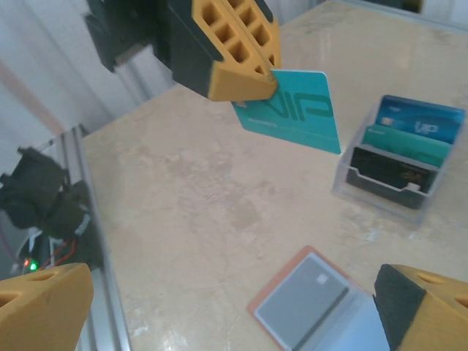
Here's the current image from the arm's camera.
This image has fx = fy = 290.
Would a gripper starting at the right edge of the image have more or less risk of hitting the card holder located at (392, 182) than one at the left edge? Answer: More
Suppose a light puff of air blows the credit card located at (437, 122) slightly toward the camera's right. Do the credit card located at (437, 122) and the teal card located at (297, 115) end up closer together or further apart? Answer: Further apart
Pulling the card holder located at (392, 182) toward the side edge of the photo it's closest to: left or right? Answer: Right
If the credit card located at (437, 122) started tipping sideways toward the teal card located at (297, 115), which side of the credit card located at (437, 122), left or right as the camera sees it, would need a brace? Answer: Left
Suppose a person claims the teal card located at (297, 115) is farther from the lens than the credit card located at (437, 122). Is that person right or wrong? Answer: Wrong
